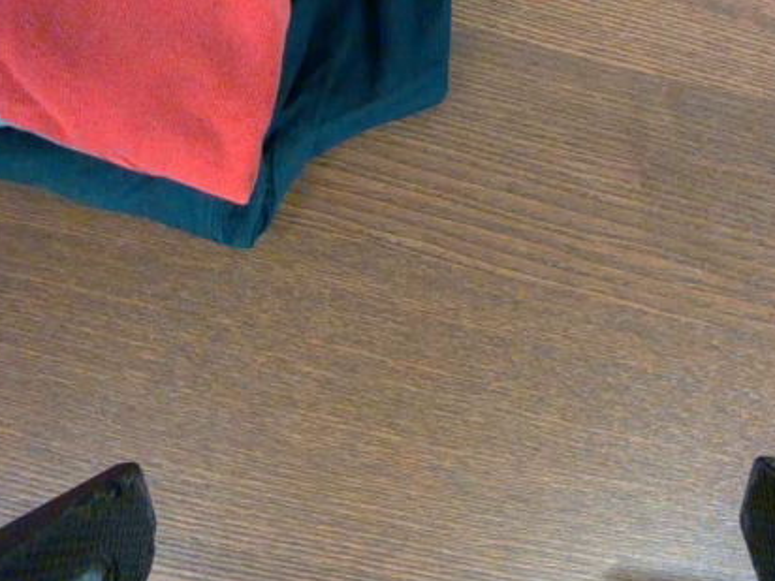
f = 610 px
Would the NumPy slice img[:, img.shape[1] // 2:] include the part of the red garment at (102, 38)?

No

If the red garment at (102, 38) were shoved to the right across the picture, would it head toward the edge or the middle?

The middle

